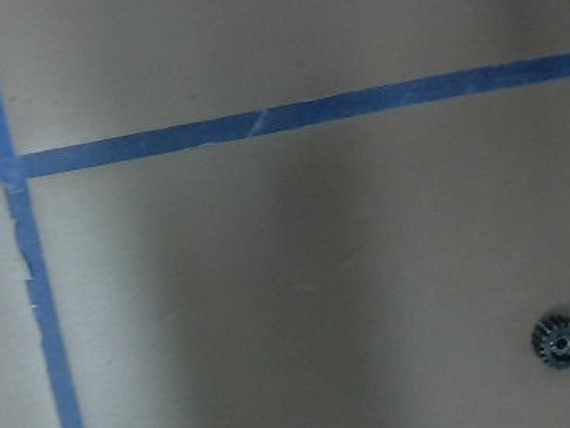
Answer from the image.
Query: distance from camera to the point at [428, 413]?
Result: ~32.0cm
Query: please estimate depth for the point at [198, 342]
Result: ~31.0cm
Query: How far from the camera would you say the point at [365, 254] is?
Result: ~30.6cm
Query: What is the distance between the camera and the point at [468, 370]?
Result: ~31.7cm
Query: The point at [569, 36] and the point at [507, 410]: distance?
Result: ~16.3cm
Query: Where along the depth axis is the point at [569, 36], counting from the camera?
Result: ~29.3cm
